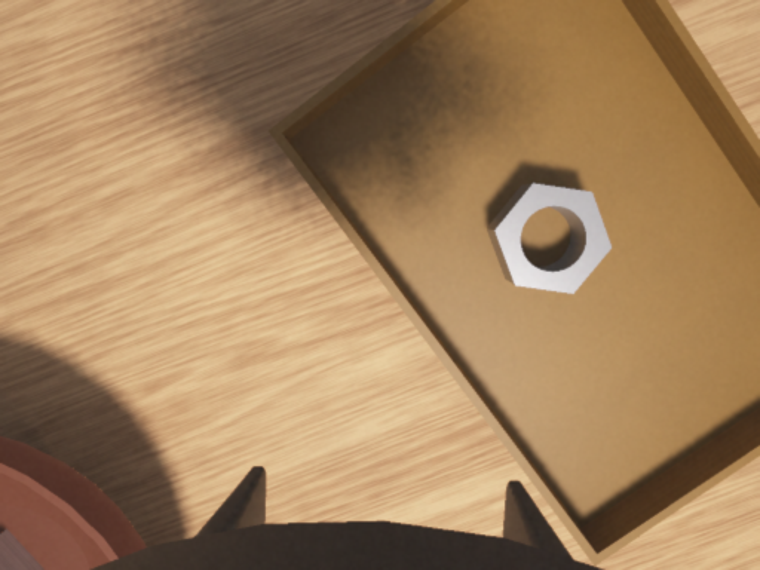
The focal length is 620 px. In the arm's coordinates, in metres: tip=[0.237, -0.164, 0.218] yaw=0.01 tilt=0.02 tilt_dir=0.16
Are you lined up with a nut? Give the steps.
Nut: pixel (579, 245)
Where the gripper would land: (385, 344)
Gap right in the picture ≈ 0.073 m
Gap up in the picture ≈ 0.046 m
Picture right, in the arm's axes = (cos(yaw), sin(yaw)) = (cos(0.01), sin(0.01)) = (1.000, 0.010)
Picture up, in the arm's axes = (-sin(yaw), cos(yaw)) = (-0.010, 1.000)
Move = gap right × picture right + gap up × picture up = 0.073 × (1.000, 0.010) + 0.046 × (-0.010, 1.000) = (0.073, 0.047) m
Goal = tip + move = (0.237, -0.164) + (0.073, 0.047) = (0.310, -0.117) m
Length of the move = √(0.073² + 0.047²) = 0.087 m
Lined up (within 0.02 m)? 0.087 ≥ 0.02, so no
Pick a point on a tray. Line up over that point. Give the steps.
Tray: pixel (673, 204)
Where the gripper would land: (385, 344)
Gap right in the picture ≈ 0.114 m
Gap up in the picture ≈ 0.064 m
Picture right, in the arm's axes = (cos(yaw), sin(yaw)) = (cos(0.01), sin(0.01)) = (1.000, 0.010)
Picture up, in the arm's axes = (-sin(yaw), cos(yaw)) = (-0.010, 1.000)
Move = gap right × picture right + gap up × picture up = 0.114 × (1.000, 0.010) + 0.064 × (-0.010, 1.000) = (0.113, 0.065) m
Goal = tip + move = (0.237, -0.164) + (0.113, 0.065) = (0.350, -0.099) m
Length of the move = √(0.113² + 0.065²) = 0.130 m
Lined up before moving (within 0.02 m)? 0.130 ≥ 0.02, so no
